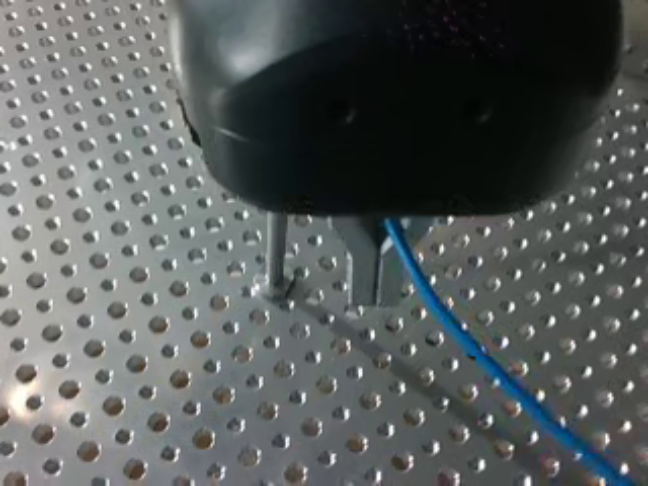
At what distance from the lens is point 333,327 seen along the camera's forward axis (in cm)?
28.4

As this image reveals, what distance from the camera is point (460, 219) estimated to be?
323mm

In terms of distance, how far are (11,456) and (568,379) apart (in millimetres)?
238

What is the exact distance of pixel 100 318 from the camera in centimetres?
27.5

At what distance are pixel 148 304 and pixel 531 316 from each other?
0.18 metres

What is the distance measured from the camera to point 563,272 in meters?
0.31

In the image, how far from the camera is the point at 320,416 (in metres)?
0.26

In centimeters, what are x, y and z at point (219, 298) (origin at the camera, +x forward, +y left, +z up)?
(28.8, 4.9, -2.6)

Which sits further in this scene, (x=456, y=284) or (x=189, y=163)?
(x=189, y=163)

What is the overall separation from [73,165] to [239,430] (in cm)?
16.3

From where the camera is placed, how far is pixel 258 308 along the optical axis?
28.5 centimetres

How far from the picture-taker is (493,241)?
1.045 ft

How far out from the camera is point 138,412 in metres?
0.25

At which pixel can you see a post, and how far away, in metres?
[274,252], 0.262 metres

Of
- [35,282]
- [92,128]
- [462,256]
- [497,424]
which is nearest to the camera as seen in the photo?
[497,424]

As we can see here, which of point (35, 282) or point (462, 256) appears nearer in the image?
point (35, 282)

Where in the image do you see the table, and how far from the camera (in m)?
[98, 304], 0.278 m

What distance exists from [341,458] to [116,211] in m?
0.16

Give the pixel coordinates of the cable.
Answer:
[484, 365]

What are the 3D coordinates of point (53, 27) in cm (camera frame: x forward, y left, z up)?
(37.1, 16.0, 12.7)
